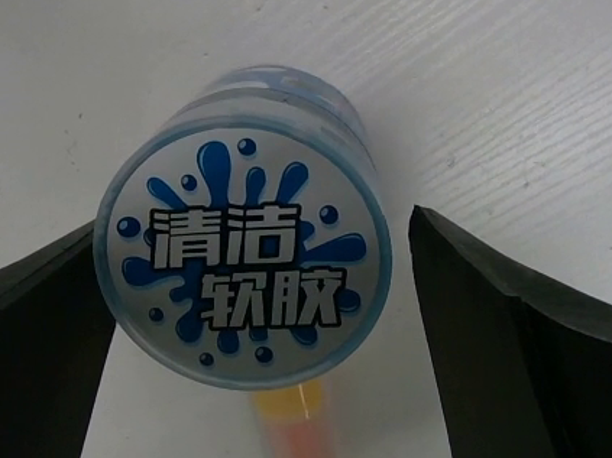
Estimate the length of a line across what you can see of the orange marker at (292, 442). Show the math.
Actual span ≈ 2.4 cm
Edge pixels: (270, 447), (331, 435)
Span in the image = √((331 − 270)² + (447 − 435)²) = 62 px
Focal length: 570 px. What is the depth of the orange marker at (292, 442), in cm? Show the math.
Depth = focal length × actual span ÷ span in the image = 570 × 2.4 ÷ 62 = 22.1 cm
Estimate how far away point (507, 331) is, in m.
0.084
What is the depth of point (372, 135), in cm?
18.2
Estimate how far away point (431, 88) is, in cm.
17.7
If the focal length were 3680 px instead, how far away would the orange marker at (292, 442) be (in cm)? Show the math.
Depth = focal length × actual span ÷ span in the image = 3680 × 2.4 ÷ 62 = 142.5 cm
